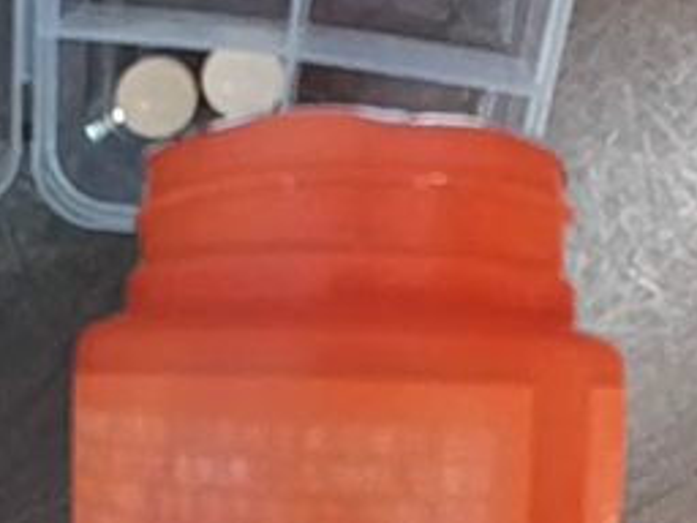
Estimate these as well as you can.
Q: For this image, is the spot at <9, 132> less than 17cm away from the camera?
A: Yes
